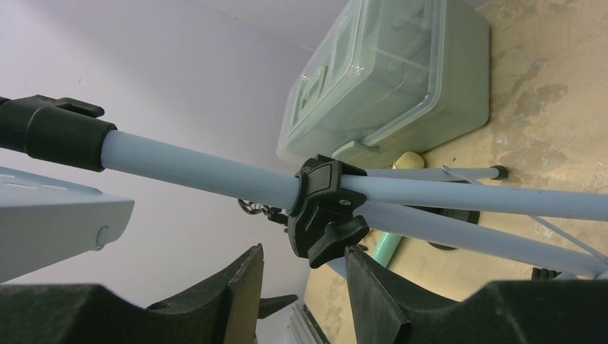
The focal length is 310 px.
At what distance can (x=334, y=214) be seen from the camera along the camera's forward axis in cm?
15.6

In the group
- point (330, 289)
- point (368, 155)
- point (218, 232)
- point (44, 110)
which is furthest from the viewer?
point (218, 232)

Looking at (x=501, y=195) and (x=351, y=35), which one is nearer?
(x=501, y=195)

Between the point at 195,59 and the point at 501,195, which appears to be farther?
the point at 195,59

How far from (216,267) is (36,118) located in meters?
0.770

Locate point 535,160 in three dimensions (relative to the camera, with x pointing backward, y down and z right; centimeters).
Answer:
(-36.2, -1.8, 26.6)

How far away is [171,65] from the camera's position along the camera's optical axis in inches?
31.31

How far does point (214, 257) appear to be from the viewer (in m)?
0.850

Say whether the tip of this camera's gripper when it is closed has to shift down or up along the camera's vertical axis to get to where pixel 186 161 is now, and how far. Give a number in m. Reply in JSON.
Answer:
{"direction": "up", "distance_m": 0.043}

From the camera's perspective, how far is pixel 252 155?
0.861 meters

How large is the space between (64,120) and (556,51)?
1.605 feet

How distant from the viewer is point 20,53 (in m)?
0.708

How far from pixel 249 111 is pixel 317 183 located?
735 millimetres

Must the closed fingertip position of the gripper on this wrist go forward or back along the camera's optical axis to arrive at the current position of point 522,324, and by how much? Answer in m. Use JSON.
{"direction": "back", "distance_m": 0.111}

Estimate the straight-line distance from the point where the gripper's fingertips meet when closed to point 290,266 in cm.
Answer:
80.1

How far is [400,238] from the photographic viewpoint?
542 millimetres

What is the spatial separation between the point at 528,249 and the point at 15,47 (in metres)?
1.023

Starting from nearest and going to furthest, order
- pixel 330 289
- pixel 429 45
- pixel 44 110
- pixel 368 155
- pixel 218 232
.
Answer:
pixel 44 110 → pixel 429 45 → pixel 368 155 → pixel 330 289 → pixel 218 232

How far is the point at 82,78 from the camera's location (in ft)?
2.438

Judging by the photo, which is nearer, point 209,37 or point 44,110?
point 44,110

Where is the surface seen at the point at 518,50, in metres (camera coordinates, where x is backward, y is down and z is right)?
(-0.423, -0.172, 0.288)

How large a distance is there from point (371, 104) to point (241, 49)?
0.540m

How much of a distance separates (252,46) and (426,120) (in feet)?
1.943

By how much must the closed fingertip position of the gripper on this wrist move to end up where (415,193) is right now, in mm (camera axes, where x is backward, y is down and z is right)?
(-9, -27, 55)

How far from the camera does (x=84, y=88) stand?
746 mm

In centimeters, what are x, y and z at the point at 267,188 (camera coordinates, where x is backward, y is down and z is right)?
(-16.9, 0.7, -2.3)

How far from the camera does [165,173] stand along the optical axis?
0.157m
